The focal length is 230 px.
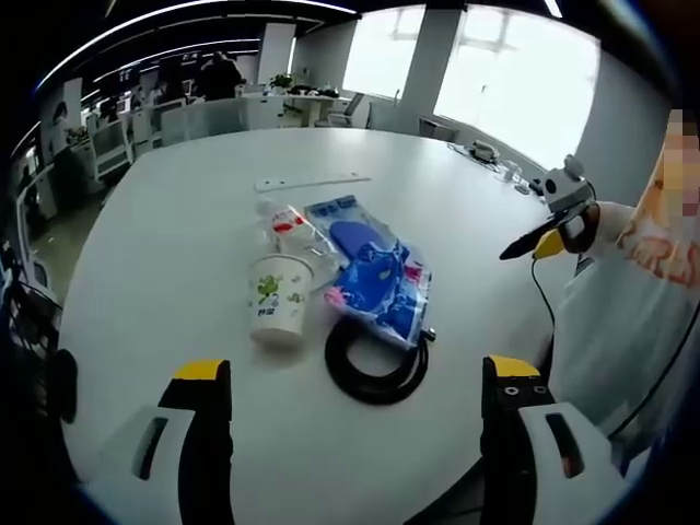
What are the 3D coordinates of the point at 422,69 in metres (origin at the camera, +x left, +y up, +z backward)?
(-0.864, 2.490, -2.174)

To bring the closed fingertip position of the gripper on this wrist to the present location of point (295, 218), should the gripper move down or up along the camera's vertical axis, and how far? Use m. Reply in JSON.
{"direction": "up", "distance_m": 0.106}

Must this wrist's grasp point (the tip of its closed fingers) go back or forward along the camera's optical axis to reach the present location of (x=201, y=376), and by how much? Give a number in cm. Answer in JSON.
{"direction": "back", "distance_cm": 5.2}

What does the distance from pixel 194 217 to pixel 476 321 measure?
1.653 ft

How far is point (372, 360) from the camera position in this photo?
23.1 centimetres

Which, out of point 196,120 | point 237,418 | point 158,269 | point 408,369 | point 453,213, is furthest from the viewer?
point 196,120

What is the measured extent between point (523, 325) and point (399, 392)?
0.259m

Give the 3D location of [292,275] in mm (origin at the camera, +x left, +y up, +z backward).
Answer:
(64, -15, -223)

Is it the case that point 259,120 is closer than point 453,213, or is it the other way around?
point 453,213

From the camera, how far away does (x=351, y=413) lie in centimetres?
18.3

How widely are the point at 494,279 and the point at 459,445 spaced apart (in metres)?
0.305

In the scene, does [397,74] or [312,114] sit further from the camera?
[312,114]

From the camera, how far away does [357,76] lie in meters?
3.175

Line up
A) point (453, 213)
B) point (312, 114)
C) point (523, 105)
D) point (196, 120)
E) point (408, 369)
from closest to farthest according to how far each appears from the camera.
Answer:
point (408, 369) → point (453, 213) → point (196, 120) → point (523, 105) → point (312, 114)

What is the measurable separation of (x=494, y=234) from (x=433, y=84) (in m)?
2.757

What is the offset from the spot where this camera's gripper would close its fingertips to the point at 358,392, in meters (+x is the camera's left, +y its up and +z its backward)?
(-0.004, -0.077, -0.072)

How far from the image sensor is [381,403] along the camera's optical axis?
193mm

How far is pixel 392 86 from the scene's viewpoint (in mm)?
2722

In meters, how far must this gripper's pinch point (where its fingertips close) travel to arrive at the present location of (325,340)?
0.124

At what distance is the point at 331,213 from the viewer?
15.76 inches

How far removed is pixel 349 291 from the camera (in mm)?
259

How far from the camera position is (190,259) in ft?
0.901

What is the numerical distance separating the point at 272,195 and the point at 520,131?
97.93 inches

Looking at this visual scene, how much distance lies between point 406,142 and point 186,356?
1.201m

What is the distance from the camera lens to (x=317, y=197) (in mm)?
459

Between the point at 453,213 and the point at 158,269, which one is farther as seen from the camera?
the point at 453,213

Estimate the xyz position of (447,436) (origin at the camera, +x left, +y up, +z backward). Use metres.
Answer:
(-0.094, -0.183, -0.172)
